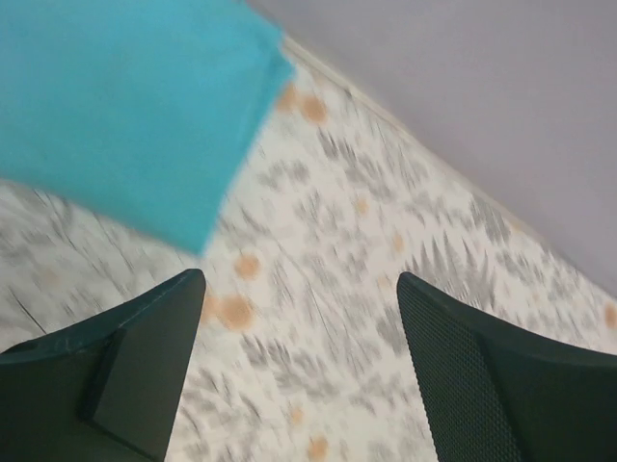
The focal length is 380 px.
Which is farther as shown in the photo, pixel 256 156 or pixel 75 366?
pixel 256 156

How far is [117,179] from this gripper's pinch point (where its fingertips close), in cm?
18.8

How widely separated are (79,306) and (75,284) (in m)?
0.016

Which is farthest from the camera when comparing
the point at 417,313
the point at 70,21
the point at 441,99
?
the point at 441,99

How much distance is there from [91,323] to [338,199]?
0.295 metres

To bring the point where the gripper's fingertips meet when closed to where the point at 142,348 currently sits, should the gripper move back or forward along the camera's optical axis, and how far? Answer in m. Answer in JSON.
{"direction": "back", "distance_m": 0.053}

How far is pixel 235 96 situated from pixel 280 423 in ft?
0.917

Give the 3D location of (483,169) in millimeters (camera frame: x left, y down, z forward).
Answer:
(-206, -73, 425)

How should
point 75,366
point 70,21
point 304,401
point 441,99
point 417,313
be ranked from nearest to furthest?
point 75,366
point 417,313
point 70,21
point 304,401
point 441,99

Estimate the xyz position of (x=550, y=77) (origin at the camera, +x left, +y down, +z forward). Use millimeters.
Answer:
(-192, -120, 286)

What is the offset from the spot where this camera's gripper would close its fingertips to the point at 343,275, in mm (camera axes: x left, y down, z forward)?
(-42, 21, 211)

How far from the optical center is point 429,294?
0.115m

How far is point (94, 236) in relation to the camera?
0.268 meters

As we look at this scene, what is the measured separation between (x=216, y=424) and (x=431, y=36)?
0.347m

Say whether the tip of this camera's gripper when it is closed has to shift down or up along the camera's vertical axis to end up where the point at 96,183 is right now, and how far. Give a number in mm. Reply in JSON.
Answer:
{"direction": "up", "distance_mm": 54}

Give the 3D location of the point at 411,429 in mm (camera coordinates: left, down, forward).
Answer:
(-112, 198, 379)

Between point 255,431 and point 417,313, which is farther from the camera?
point 255,431

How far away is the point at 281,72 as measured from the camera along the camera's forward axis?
0.348m

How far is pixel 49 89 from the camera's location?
0.848 ft

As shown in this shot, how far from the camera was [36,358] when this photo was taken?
0.204 feet

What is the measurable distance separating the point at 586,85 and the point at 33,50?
0.399m

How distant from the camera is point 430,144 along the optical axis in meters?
0.421

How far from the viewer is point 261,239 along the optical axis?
0.326 metres

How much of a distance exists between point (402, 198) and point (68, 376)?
1.229ft

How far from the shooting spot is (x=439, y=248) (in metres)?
0.422

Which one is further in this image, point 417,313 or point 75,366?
point 417,313

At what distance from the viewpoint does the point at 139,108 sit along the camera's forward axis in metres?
0.282
